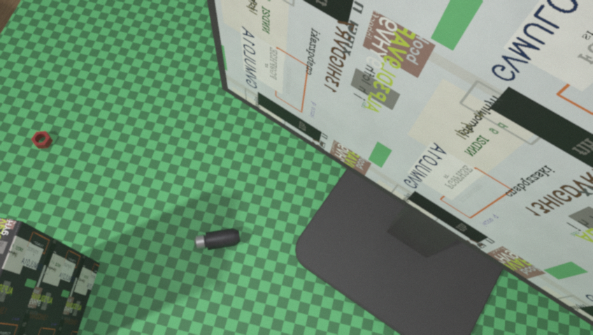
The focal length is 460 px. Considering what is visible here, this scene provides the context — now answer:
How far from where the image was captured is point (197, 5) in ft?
2.215

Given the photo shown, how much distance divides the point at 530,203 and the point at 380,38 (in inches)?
6.19

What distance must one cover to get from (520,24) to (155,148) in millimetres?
471

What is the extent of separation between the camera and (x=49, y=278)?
418 millimetres

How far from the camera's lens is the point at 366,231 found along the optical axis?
55.1cm

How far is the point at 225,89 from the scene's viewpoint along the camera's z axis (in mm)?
474

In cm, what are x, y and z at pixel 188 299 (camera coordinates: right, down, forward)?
(-12.2, 15.0, 52.0)

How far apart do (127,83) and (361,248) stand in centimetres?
37.6

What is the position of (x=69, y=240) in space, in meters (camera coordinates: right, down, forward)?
(-0.265, 0.085, 0.537)

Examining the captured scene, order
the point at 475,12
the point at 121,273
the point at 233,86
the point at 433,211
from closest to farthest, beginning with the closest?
the point at 475,12
the point at 433,211
the point at 233,86
the point at 121,273

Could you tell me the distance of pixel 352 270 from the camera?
1.748 ft

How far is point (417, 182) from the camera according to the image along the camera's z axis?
38.9 centimetres

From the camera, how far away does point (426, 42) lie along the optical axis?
0.256 m

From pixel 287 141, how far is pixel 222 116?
0.305ft

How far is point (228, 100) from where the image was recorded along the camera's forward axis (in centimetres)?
61.9

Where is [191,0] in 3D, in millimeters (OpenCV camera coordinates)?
(-154, -247, 679)

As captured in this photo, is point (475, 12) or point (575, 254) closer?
point (475, 12)

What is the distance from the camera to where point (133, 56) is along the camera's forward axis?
63.7cm

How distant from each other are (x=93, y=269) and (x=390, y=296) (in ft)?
1.099

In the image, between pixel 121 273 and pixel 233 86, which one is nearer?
pixel 233 86

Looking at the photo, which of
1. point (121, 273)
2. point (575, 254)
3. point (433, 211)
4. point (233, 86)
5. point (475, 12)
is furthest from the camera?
point (121, 273)

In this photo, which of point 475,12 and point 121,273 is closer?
point 475,12

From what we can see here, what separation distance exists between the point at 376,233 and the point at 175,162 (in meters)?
0.264
